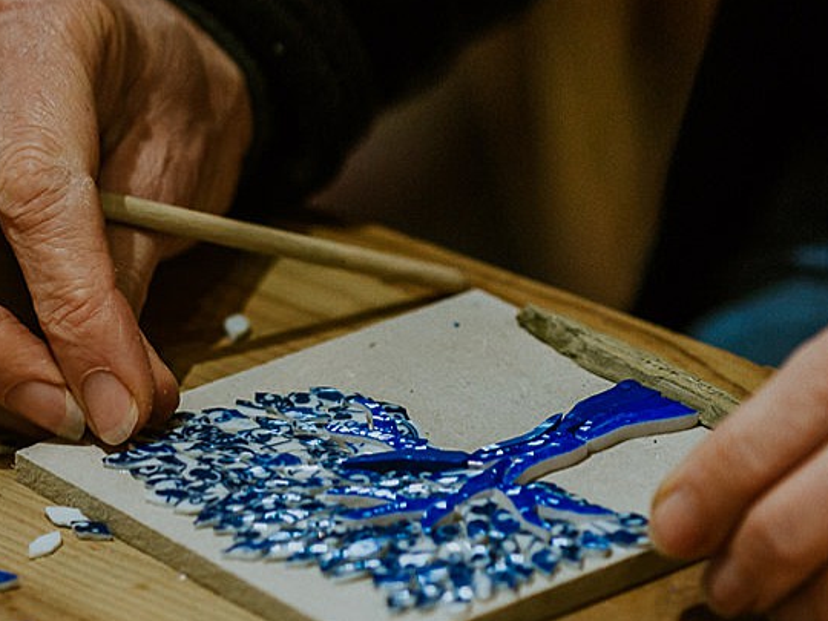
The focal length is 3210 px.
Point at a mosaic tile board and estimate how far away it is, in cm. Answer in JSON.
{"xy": [454, 408], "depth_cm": 63.4}
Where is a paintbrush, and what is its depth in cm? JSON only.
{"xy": [106, 200], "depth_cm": 64.1}
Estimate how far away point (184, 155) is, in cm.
68.7
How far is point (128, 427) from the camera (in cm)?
61.3
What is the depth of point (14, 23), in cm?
65.1
